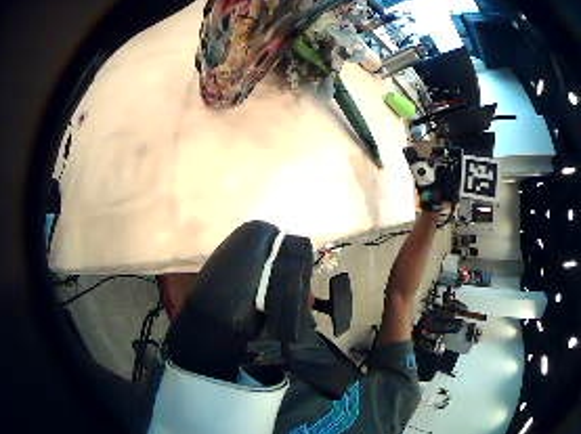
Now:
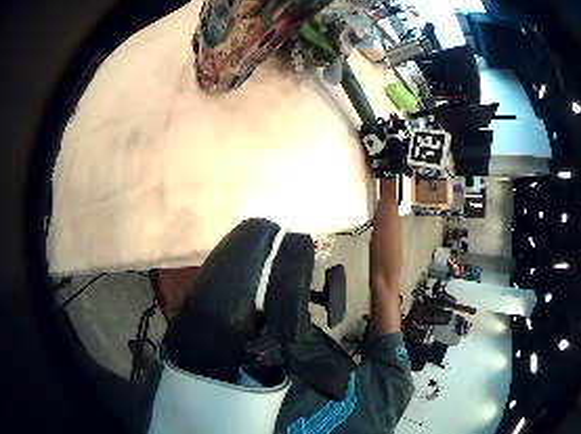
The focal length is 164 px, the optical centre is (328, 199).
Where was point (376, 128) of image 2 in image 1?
moved
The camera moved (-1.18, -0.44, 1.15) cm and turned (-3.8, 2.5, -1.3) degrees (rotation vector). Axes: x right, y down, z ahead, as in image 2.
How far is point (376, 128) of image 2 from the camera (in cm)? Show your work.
Same point in image 1: it moved, so can't triangulate
Estimated depth ≈ 32.4 cm
